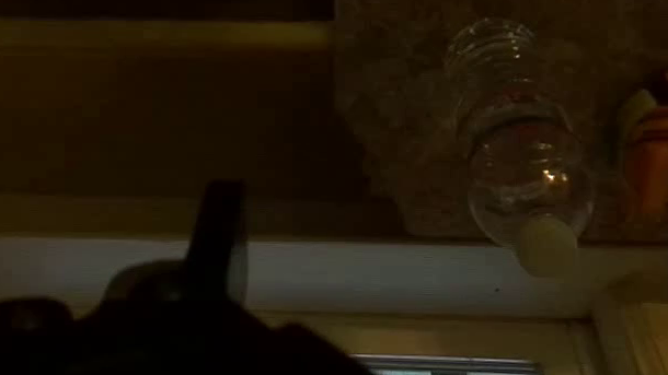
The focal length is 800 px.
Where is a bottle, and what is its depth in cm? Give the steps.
Pixel: (521, 147)
Edge pixels: (467, 165), (571, 129)
Apparent size = sqrt((571 - 467)^2 + (165 - 129)^2) = 110 px
Actual size ≈ 5.5 cm
Distance = focal length * actual size / apparent size = 800 * 5.5 / 110 = 40.0 cm
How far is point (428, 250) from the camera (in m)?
0.68
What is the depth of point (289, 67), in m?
1.04
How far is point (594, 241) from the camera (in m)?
0.66
